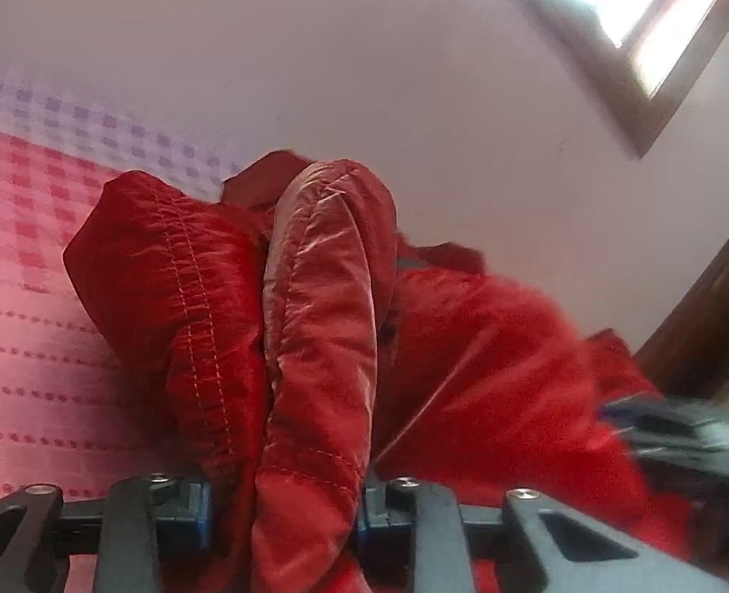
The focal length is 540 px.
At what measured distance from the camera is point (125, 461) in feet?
0.565

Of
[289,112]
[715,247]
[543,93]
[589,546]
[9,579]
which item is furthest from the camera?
[715,247]

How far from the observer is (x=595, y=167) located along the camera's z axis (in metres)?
0.665

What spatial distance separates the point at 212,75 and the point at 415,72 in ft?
0.639

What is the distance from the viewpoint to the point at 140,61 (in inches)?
15.30

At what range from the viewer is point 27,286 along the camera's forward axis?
0.203 metres

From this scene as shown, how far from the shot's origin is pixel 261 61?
17.08 inches

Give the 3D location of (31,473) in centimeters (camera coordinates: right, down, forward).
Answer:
(-10.3, 5.4, 13.9)

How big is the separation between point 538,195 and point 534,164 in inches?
1.81

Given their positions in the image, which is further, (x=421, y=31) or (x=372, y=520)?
(x=421, y=31)

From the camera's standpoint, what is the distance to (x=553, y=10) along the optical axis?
0.517 metres

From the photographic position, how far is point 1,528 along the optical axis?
70mm

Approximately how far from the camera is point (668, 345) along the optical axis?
1025 millimetres

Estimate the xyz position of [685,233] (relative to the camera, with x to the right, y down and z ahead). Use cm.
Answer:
(57.3, -12.1, 83.8)

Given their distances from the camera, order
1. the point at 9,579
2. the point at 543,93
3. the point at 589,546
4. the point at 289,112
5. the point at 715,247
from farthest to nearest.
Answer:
the point at 715,247, the point at 543,93, the point at 289,112, the point at 589,546, the point at 9,579

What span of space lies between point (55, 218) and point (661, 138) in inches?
30.19

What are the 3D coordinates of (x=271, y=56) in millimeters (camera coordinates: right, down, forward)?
(-75, -210, 434)

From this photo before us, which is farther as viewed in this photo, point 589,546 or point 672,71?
point 672,71

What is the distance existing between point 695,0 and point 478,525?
0.816 meters

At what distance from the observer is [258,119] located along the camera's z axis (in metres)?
0.462

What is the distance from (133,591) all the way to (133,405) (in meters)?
0.148

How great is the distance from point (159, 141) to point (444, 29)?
29.0 cm

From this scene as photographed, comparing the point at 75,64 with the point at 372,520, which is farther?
the point at 75,64
